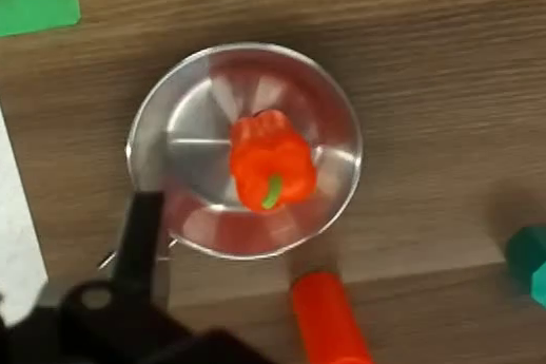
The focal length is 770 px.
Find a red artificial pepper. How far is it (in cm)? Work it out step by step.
Pixel: (272, 167)
Endpoints: (256, 115), (284, 204)
Span in the image = sqrt((284 - 256)^2 + (204 - 115)^2) = 93 px
Real span ≈ 5.5 cm
Depth = focal length * real span / span in the image = 770 * 5.5 / 93 = 45.5 cm
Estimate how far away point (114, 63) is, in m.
0.453
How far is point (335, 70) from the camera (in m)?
0.458
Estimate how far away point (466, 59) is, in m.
0.459
